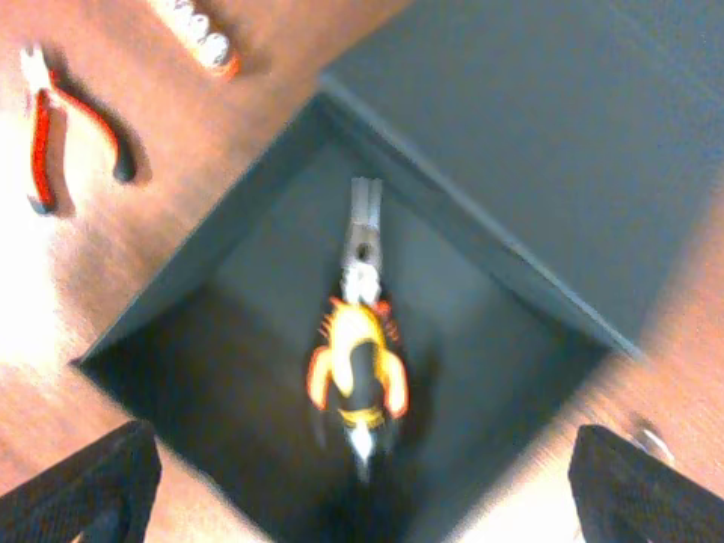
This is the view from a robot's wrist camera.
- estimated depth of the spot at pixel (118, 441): 0.08 m.
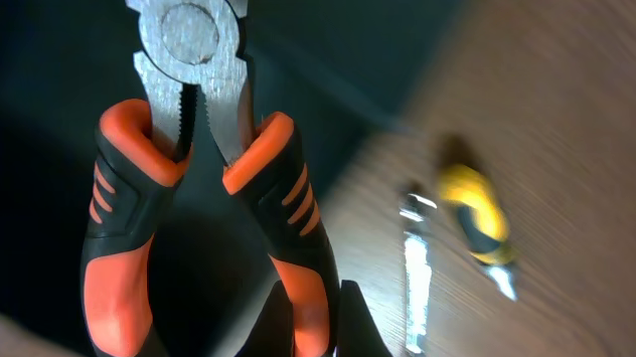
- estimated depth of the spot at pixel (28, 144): 0.21 m.
